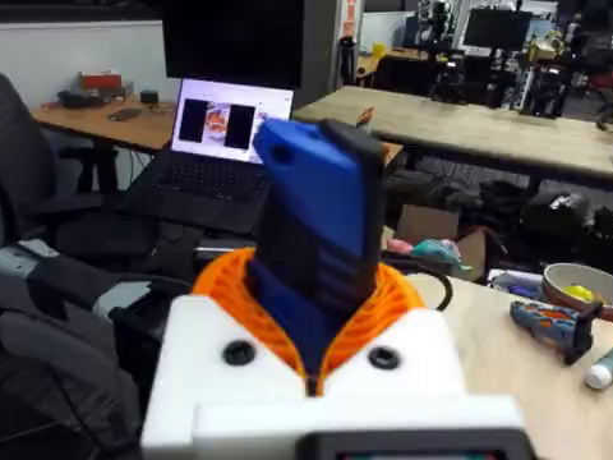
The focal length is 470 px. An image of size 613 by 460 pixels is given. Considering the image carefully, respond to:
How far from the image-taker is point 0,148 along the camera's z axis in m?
1.426

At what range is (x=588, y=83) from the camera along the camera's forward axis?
5.441 m

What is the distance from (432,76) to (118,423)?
126.62 inches

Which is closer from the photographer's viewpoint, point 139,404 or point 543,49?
point 139,404

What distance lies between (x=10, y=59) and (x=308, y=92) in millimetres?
1430

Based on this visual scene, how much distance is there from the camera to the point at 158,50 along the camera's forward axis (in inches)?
94.65

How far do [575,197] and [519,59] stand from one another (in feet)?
7.597

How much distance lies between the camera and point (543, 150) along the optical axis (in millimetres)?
1995

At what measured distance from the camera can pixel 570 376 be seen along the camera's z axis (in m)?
0.656

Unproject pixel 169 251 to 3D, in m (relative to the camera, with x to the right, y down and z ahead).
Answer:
(-0.675, 0.103, 2.292)

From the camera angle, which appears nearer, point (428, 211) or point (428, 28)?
point (428, 211)

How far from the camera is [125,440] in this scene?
149.0 cm

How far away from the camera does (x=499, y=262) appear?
113.7 centimetres

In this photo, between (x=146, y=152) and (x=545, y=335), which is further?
(x=146, y=152)

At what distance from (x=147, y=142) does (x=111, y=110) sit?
454 mm

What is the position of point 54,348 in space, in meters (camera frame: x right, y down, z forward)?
(-0.249, 0.117, 0.460)

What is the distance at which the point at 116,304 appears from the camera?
0.403 metres
